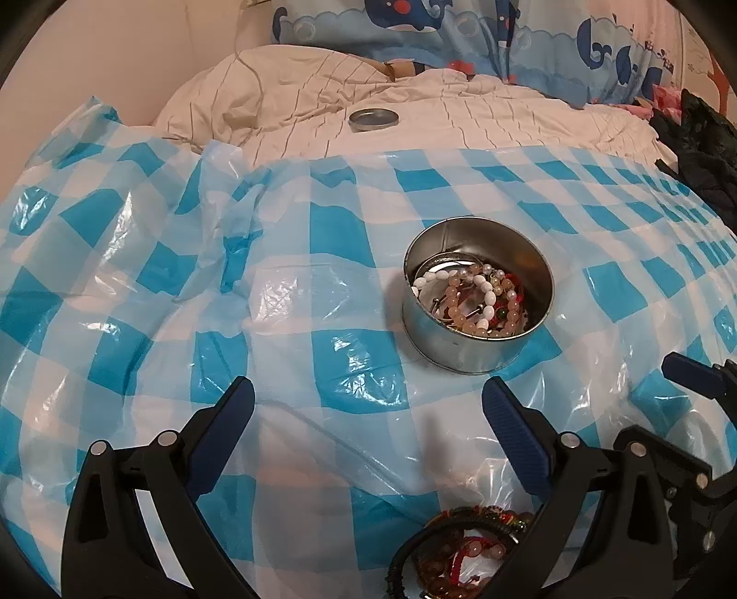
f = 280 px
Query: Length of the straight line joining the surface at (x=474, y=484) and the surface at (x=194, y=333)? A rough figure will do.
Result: Around 22 centimeters.
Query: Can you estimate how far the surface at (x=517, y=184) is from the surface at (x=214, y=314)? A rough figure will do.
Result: The distance is about 36 centimeters.
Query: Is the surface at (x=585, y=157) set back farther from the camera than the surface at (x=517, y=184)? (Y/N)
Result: Y.
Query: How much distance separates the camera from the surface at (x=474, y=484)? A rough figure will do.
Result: The surface at (x=474, y=484) sits about 13 centimeters away.
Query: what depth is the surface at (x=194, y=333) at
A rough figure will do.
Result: Somewhere near 19 centimeters.
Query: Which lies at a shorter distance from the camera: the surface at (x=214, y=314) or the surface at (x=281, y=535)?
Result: The surface at (x=281, y=535) is closest.
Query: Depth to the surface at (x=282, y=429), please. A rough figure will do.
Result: Approximately 15 centimeters.
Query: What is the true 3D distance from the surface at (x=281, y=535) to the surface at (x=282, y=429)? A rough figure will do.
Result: They're about 7 centimeters apart.
